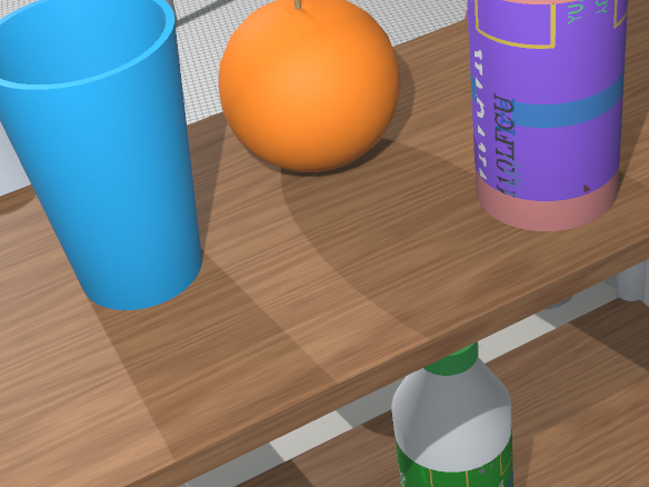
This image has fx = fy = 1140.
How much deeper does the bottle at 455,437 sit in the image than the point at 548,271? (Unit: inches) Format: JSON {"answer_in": 5}
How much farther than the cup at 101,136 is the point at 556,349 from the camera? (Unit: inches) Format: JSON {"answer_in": 14}
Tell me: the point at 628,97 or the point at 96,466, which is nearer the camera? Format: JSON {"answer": "point at 96,466"}
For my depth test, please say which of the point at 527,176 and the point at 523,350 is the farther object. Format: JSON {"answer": "point at 523,350"}
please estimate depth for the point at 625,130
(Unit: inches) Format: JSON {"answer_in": 20}
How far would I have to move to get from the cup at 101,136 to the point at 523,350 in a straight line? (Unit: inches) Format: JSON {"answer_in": 17}
